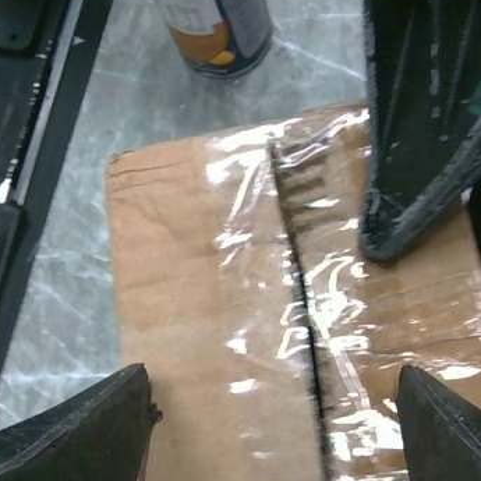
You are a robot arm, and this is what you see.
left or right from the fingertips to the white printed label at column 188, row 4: left
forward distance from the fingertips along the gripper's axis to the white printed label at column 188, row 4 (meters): 0.277
